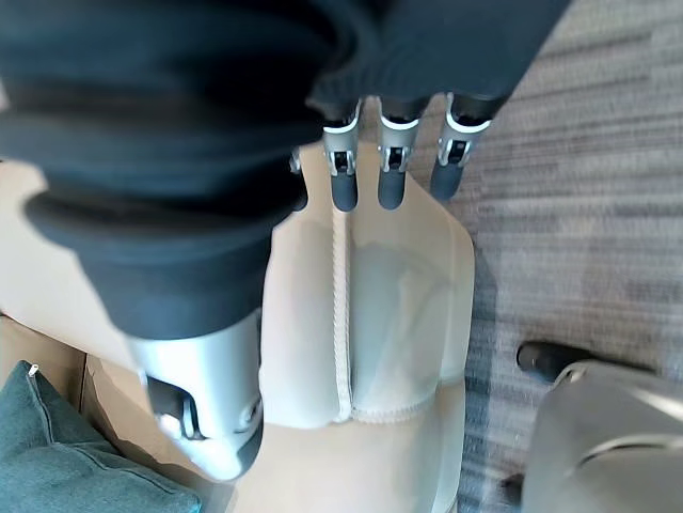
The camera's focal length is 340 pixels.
How much deeper does the spot at pixel (256, 447) sit in the image than the spot at pixel (188, 131) in millimeters?
The camera's distance to the spot at pixel (256, 447) is greater than its distance to the spot at pixel (188, 131) by 52 millimetres.
Looking at this photo, what's the depth of the spot at pixel (604, 289) in millimeters?
The estimated depth of the spot at pixel (604, 289) from the camera is 515 millimetres.
Measured from the camera, is the spot at pixel (381, 447) farther than the spot at pixel (92, 430)? (Y/N)
N.
What depth does the camera see the spot at pixel (530, 76) at in millimeters?
By my estimate, the spot at pixel (530, 76) is 570 millimetres from the camera.
